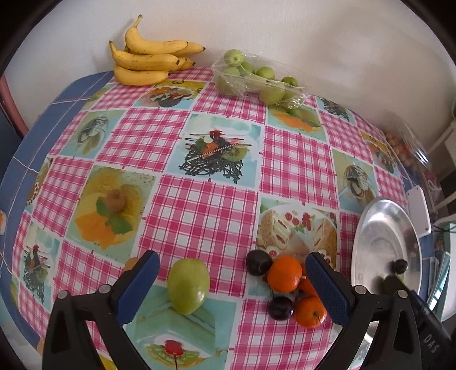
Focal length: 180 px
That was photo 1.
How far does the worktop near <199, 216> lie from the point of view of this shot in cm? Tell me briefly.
The worktop near <199, 216> is at a depth of 18.8 cm.
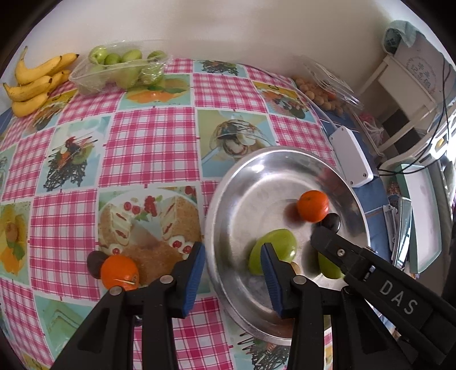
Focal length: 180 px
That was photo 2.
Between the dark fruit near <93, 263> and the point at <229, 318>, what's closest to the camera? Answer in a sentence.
The dark fruit near <93, 263> and the point at <229, 318> differ in depth, and the closer of them is the dark fruit near <93, 263>.
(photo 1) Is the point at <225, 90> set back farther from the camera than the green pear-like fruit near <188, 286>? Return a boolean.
true
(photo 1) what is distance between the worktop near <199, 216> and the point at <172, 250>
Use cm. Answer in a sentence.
The Euclidean distance from the worktop near <199, 216> to the point at <172, 250> measures 4.7 cm.
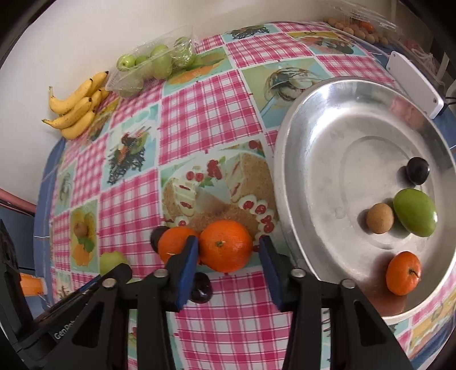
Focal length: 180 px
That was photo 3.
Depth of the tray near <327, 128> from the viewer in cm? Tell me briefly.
The tray near <327, 128> is at a depth of 13.9 cm.
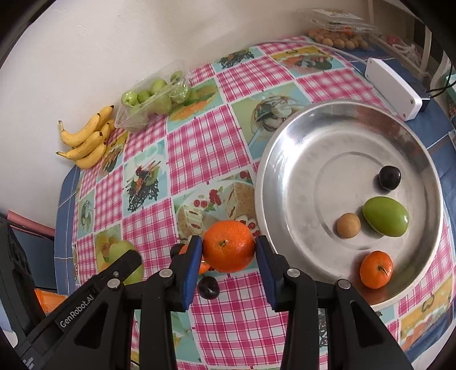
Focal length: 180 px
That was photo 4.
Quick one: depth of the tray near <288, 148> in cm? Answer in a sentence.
From where the picture was taken, the tray near <288, 148> is about 17.9 cm away.
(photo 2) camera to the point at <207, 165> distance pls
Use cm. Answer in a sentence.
By my estimate, the point at <207, 165> is 20.9 cm from the camera.
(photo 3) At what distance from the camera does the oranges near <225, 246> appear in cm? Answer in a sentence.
The z-distance from the camera to the oranges near <225, 246> is 11.1 cm.
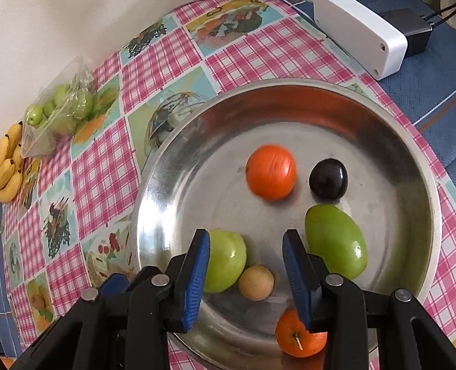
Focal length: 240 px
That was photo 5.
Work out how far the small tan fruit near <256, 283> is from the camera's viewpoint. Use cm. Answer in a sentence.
The small tan fruit near <256, 283> appears at a camera distance of 15.6 cm.
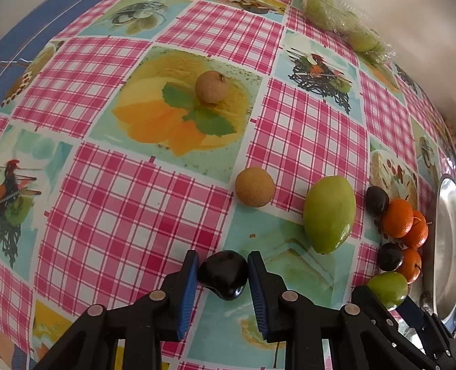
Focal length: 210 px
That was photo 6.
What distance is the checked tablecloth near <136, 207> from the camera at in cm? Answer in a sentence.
From the viewpoint of this photo, the checked tablecloth near <136, 207> is 12.3 cm away.
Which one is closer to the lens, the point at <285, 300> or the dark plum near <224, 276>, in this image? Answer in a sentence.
Of the two, the point at <285, 300> and the dark plum near <224, 276>, the one nearest the camera is the point at <285, 300>.
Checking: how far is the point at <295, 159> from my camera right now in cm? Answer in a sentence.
The distance between the camera and the point at <295, 159> comes out to 15.8 cm.
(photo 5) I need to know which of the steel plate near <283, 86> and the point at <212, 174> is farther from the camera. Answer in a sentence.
Between the steel plate near <283, 86> and the point at <212, 174>, the more distant from the lens is the point at <212, 174>.
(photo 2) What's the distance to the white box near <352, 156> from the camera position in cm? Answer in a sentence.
By my estimate, the white box near <352, 156> is 26.1 cm from the camera.
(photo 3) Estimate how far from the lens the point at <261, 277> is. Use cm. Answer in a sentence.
The range from the camera to the point at <261, 277> is 12.7 cm.
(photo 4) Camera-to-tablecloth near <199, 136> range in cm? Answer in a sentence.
The z-distance from the camera to the tablecloth near <199, 136> is 25.6 cm.
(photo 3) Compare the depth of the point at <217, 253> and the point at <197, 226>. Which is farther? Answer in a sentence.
When the point at <217, 253> and the point at <197, 226> are compared by camera distance, the farther is the point at <197, 226>.
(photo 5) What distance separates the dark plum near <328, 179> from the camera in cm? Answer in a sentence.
Relative to the camera, the dark plum near <328, 179> sits at a depth of 15.6 cm.
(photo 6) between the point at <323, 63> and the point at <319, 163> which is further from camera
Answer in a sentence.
From the camera's viewpoint, the farther of the point at <323, 63> and the point at <319, 163> is the point at <323, 63>.
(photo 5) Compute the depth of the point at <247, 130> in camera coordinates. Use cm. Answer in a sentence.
The point at <247, 130> lies at roughly 20.8 cm from the camera.
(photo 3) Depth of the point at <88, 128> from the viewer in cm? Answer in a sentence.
Relative to the camera, the point at <88, 128> sits at a depth of 30.6 cm.
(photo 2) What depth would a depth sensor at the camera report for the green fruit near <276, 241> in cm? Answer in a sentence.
The camera sees the green fruit near <276, 241> at a depth of 16.1 cm.
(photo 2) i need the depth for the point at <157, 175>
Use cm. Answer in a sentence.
The point at <157, 175> has a depth from the camera of 18.7 cm.
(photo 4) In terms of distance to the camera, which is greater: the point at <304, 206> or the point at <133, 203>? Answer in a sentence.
Between the point at <304, 206> and the point at <133, 203>, the one lying at greater depth is the point at <133, 203>.
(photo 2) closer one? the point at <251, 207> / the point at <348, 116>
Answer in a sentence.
Out of the point at <251, 207> and the point at <348, 116>, closest to the camera is the point at <251, 207>.
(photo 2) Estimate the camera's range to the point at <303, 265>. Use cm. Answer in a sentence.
The range from the camera to the point at <303, 265> is 19.5 cm.
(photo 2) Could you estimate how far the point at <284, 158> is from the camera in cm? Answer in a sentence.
By my estimate, the point at <284, 158> is 21.2 cm from the camera.
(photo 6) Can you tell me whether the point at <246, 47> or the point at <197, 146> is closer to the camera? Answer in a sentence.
From the camera's viewpoint, the closer of the point at <246, 47> and the point at <197, 146> is the point at <197, 146>.
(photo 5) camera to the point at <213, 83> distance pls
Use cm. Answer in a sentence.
The z-distance from the camera to the point at <213, 83> is 24.7 cm.
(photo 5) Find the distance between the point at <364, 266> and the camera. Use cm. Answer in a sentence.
In camera coordinates, the point at <364, 266> has a depth of 13.0 cm.
